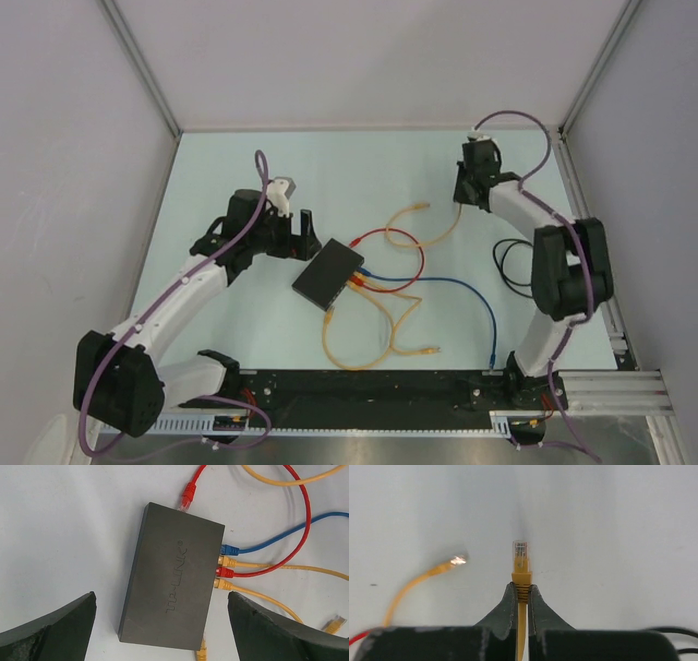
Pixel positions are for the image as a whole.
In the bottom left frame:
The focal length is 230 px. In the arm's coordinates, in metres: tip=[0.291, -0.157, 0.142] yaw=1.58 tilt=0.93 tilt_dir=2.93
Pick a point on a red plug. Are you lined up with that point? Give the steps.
Red plug: pixel (189, 490)
Spot straight below the gripper: (134, 588)
Error right in the image ≈ 0.068 m
Error up in the image ≈ 0.119 m
Image right, in the arm's axes = (cos(yaw), sin(yaw)) = (cos(1.58), sin(1.58)) = (-0.009, 1.000)
Image up, in the arm's axes = (-sin(yaw), cos(yaw)) = (-1.000, -0.009)
Move = error right × image right + error up × image up = 0.068 × (-0.009, 1.000) + 0.119 × (-1.000, -0.009) = (-0.120, 0.067) m
Target = tip + move = (0.291, -0.157) + (-0.120, 0.067) = (0.171, -0.090) m
Length of the move = √((-0.120)² + 0.067²) = 0.137 m
Lined up (within 0.02 m)? 0.137 ≥ 0.02, so no
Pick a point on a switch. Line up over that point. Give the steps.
Switch: pixel (173, 584)
Spot straight below the gripper: (134, 588)
Error right in the image ≈ 0.045 m
Error up in the image ≈ 0.005 m
Image right, in the arm's axes = (cos(yaw), sin(yaw)) = (cos(1.58), sin(1.58)) = (-0.009, 1.000)
Image up, in the arm's axes = (-sin(yaw), cos(yaw)) = (-1.000, -0.009)
Move = error right × image right + error up × image up = 0.045 × (-0.009, 1.000) + 0.005 × (-1.000, -0.009) = (-0.005, 0.045) m
Target = tip + move = (0.291, -0.157) + (-0.005, 0.045) = (0.286, -0.112) m
Length of the move = √((-0.005)² + 0.045²) = 0.045 m
Lined up before the move (within 0.02 m)? 0.045 ≥ 0.02, so no
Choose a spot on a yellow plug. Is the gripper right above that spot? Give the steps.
Yellow plug: pixel (201, 654)
Spot straight below the gripper: (134, 588)
Error right in the image ≈ 0.089 m
Error up in the image ≈ -0.086 m
Image right, in the arm's axes = (cos(yaw), sin(yaw)) = (cos(1.58), sin(1.58)) = (-0.009, 1.000)
Image up, in the arm's axes = (-sin(yaw), cos(yaw)) = (-1.000, -0.009)
Move = error right × image right + error up × image up = 0.089 × (-0.009, 1.000) + (-0.086) × (-1.000, -0.009) = (0.085, 0.090) m
Target = tip + move = (0.291, -0.157) + (0.085, 0.090) = (0.376, -0.067) m
Length of the move = √(0.085² + 0.090²) = 0.124 m
Lined up (within 0.02 m)? 0.124 ≥ 0.02, so no
